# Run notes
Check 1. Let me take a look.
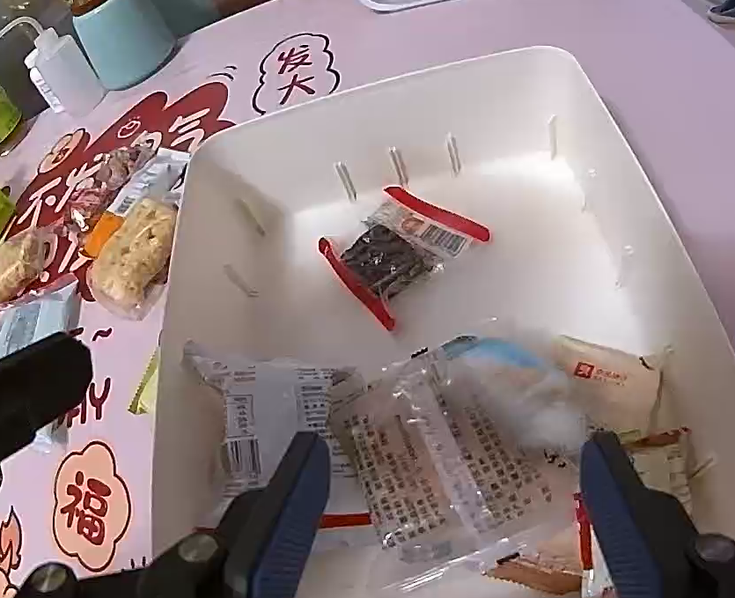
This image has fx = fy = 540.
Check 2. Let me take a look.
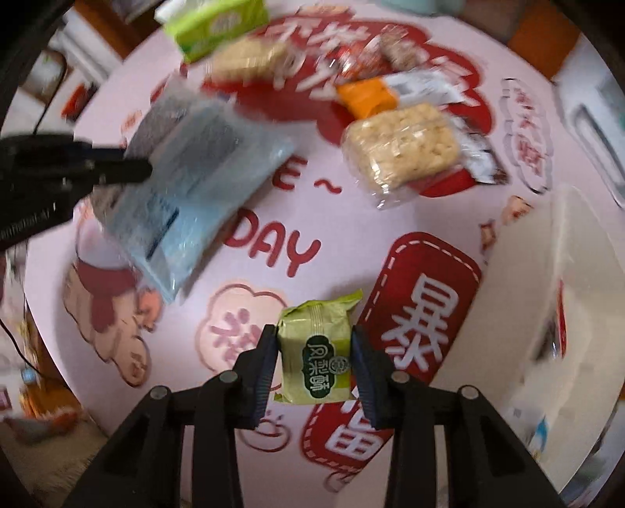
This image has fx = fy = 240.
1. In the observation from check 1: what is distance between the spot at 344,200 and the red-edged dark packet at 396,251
7.3 cm
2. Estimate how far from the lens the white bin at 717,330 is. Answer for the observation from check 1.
17.3 cm
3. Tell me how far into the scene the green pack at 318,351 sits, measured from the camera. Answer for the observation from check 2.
10.8 cm
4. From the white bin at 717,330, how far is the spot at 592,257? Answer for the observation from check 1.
13.1 cm
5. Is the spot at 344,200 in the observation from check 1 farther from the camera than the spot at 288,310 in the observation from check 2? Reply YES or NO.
YES
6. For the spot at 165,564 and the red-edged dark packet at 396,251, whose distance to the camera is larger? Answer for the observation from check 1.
The red-edged dark packet at 396,251
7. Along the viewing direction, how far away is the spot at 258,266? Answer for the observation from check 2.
17.1 cm
